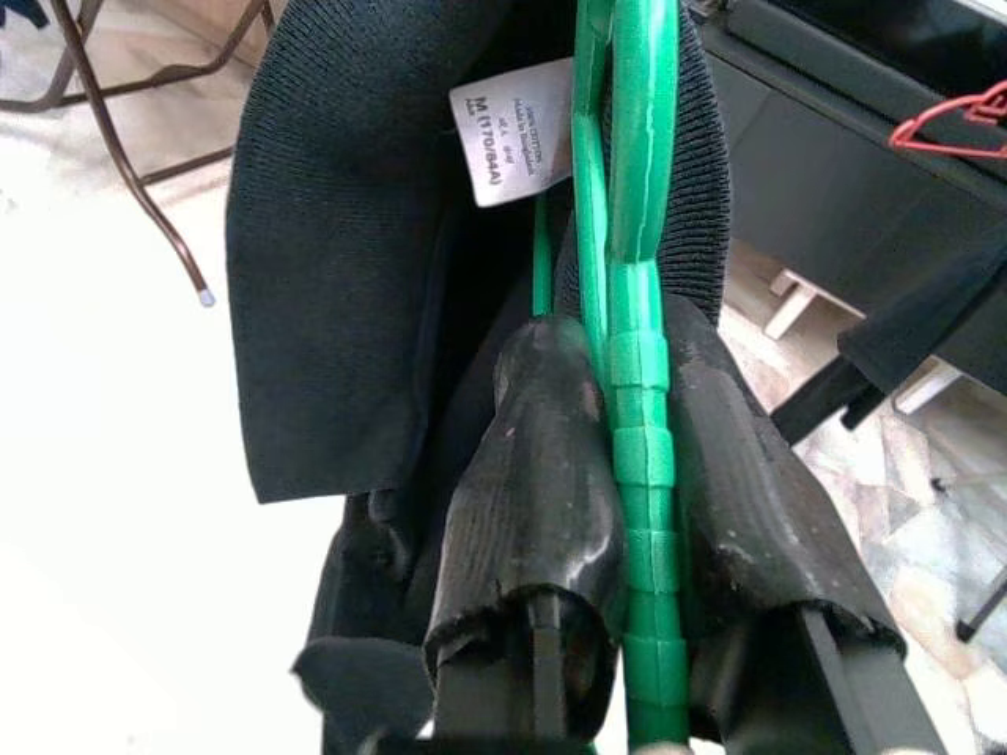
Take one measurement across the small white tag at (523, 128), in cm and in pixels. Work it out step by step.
Physical size ≈ 2.2 cm
Edges: (508, 72), (540, 191)
Size in pixels = sqrt((540 - 508)^2 + (191 - 72)^2) = 123 px
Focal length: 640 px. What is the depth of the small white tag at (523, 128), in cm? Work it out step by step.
Depth = focal length * physical size / size in pixels = 640 * 2.2 / 123 = 11.4 cm
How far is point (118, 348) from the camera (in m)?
0.939
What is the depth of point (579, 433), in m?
0.063
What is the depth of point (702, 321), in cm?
8.5
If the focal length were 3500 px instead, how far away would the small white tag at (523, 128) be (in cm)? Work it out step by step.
Depth = focal length * physical size / size in pixels = 3500 * 2.2 / 123 = 62.6 cm
